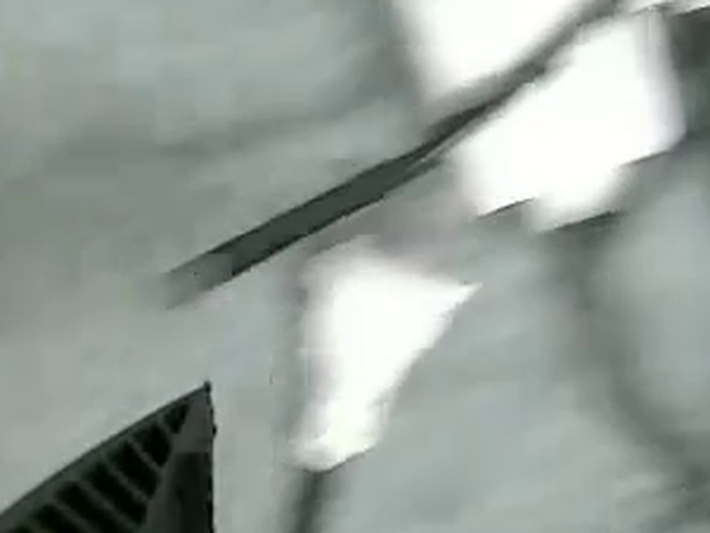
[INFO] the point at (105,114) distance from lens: 21 cm
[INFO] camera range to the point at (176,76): 20 cm
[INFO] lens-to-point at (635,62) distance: 20 cm
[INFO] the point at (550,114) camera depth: 20 cm
